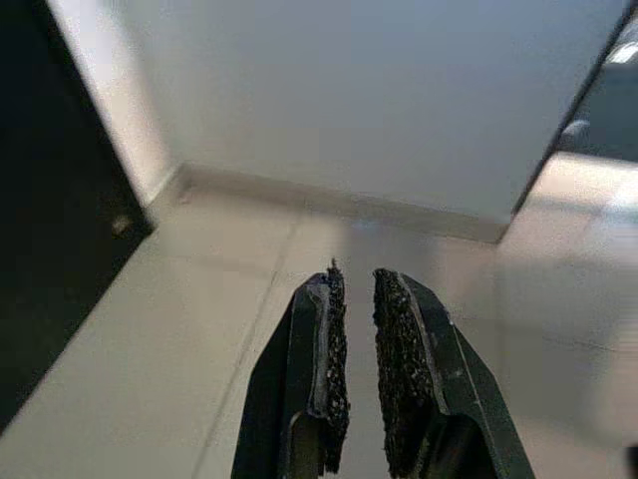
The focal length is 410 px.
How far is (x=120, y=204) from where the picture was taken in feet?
3.007

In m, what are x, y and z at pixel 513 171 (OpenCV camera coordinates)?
(0.423, -0.140, 0.875)

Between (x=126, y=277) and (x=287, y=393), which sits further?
(x=126, y=277)

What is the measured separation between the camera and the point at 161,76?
0.911m

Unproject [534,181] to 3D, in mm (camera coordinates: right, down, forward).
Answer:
(480, -121, 896)

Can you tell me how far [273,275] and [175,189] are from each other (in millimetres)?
378

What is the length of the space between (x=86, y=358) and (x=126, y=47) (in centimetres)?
66.2

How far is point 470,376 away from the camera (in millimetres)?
70

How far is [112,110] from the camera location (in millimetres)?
848

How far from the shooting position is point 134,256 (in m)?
0.995

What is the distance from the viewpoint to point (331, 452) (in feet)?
0.232

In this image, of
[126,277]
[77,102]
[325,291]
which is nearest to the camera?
[325,291]

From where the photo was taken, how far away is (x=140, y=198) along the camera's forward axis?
37.91 inches

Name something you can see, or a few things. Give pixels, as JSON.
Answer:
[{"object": "pale floor tiles", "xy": [200, 330]}]

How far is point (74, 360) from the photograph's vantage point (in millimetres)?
846

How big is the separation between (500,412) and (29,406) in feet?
3.310

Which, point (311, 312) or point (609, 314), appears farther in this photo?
point (609, 314)

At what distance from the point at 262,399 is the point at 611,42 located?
88.6 centimetres
